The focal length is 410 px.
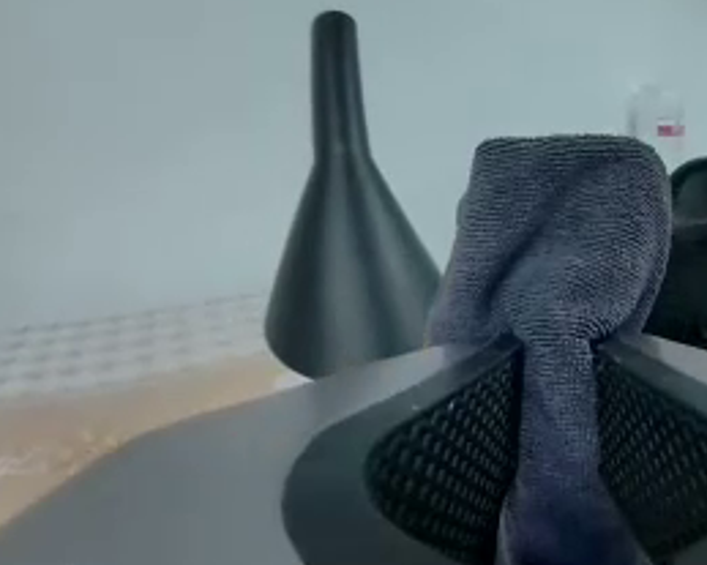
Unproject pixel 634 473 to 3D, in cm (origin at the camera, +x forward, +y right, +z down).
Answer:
(8.6, 5.9, 5.1)

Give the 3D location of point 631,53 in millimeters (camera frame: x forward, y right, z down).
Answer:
(1486, 1315, -1094)

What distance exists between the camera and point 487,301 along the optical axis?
0.355 ft

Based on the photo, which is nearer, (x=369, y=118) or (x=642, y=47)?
(x=369, y=118)

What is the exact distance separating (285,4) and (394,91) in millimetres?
400

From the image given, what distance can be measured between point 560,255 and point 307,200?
0.822ft

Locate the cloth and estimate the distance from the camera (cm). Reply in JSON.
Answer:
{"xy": [558, 331], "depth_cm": 9.5}

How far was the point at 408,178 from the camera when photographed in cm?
126.6

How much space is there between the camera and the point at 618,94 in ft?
5.016

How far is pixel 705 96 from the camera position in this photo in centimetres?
184.3

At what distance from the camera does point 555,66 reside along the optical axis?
1349 mm

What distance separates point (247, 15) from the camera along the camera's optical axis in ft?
3.207

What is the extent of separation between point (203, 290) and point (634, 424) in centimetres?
114.9

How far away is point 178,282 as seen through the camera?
1123 mm

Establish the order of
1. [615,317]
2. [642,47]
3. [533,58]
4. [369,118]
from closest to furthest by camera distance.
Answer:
[615,317] < [369,118] < [533,58] < [642,47]

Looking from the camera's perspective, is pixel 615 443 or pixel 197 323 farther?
pixel 197 323

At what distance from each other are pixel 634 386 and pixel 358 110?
0.319 metres

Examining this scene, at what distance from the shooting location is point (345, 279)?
0.983 ft
